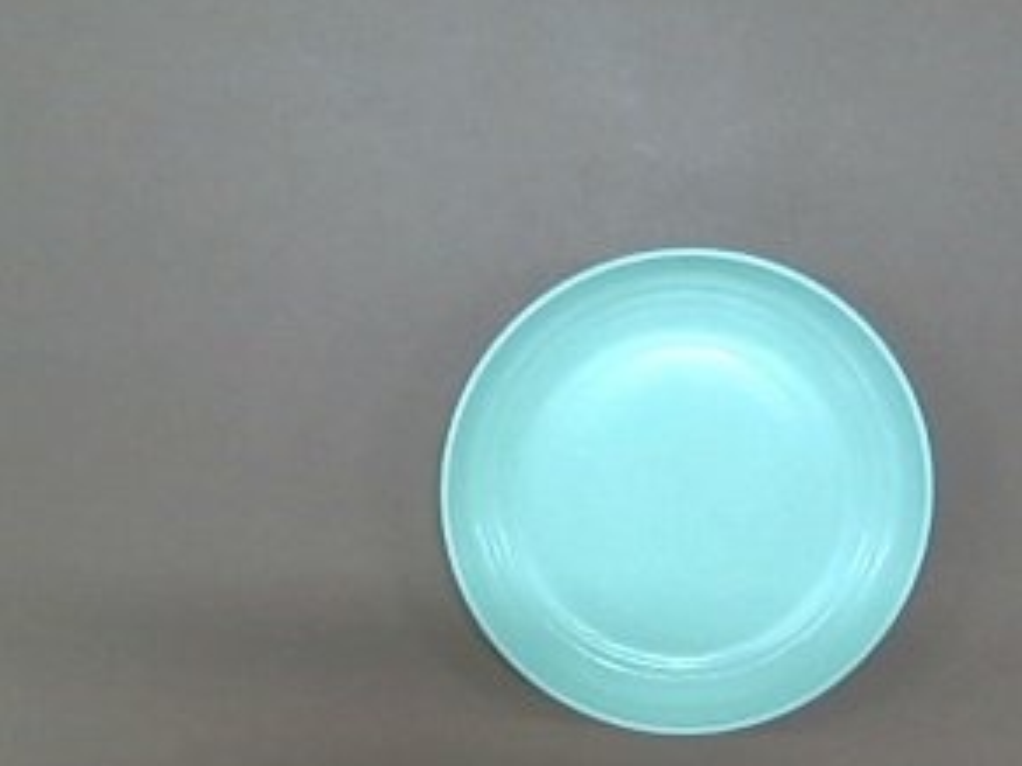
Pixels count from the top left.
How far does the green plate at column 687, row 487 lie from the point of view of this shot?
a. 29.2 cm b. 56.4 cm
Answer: b
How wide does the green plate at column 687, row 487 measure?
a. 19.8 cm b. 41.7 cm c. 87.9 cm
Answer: a
